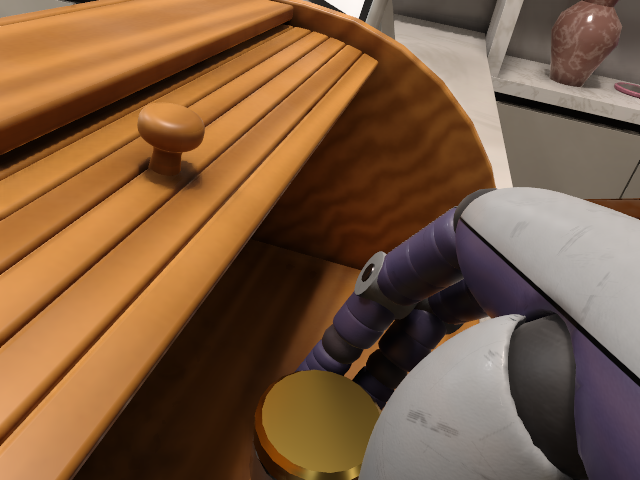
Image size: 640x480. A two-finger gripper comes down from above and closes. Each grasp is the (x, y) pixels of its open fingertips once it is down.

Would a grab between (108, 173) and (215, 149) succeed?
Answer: Yes

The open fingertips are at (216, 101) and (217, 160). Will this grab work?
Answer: No

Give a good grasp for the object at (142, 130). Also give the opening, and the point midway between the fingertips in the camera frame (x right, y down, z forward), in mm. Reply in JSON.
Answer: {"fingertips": [[82, 139], [240, 176]], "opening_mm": 39, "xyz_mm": [-39, -21, 133]}

